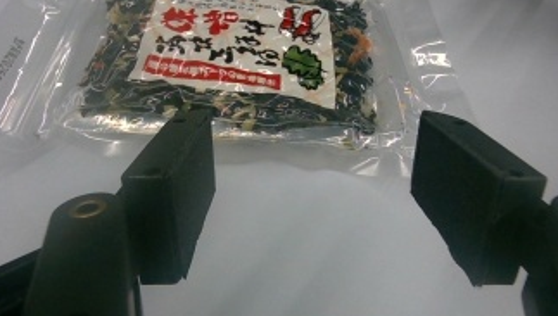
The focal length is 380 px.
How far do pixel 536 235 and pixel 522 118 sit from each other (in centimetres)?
23.5

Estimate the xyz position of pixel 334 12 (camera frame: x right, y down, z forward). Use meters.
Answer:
(0.041, -0.109, 0.275)

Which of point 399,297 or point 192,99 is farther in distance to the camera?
point 192,99

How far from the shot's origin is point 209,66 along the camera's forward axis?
215 mm

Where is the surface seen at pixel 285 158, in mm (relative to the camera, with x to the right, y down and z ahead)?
(4, 0, 212)

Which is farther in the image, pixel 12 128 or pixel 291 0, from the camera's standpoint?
pixel 291 0

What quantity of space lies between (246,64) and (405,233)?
0.131m

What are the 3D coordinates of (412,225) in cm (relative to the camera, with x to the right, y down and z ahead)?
(7.2, 3.6, 20.0)

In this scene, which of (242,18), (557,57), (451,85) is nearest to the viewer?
(242,18)

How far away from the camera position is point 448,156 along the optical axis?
0.091m

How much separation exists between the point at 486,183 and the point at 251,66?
0.547 ft

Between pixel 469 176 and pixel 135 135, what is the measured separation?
17.1 centimetres

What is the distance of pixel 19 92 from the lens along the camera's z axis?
8.22 inches

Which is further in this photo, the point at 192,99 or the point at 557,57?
the point at 557,57

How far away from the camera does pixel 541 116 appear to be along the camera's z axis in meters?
0.271

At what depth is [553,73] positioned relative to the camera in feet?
1.002

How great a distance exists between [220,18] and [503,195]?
21.2 cm

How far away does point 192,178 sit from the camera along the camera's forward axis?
9.0 centimetres

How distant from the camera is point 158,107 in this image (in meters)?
0.198

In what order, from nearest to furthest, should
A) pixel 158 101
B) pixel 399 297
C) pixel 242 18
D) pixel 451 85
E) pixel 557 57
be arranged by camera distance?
pixel 399 297, pixel 158 101, pixel 242 18, pixel 451 85, pixel 557 57

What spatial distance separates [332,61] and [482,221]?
17.9 centimetres

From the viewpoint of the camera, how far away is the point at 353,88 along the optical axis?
0.234 m

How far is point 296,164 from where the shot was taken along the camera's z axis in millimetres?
211
